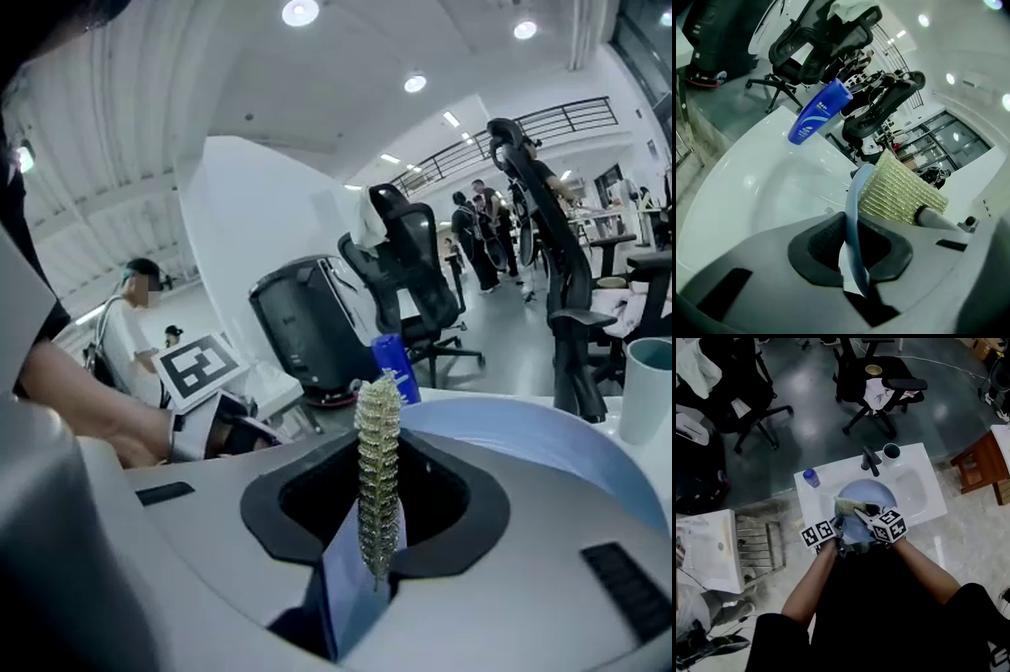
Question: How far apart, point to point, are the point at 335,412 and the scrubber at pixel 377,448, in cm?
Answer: About 141 cm.

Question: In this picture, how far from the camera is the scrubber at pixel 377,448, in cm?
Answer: About 8 cm.

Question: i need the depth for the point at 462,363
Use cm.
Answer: About 119 cm.

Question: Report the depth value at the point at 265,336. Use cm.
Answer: About 160 cm.

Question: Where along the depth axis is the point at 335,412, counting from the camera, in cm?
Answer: About 139 cm.

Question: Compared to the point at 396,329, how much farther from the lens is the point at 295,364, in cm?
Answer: About 47 cm.

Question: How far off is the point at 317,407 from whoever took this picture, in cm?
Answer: About 156 cm.

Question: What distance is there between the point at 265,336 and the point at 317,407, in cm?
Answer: About 69 cm.

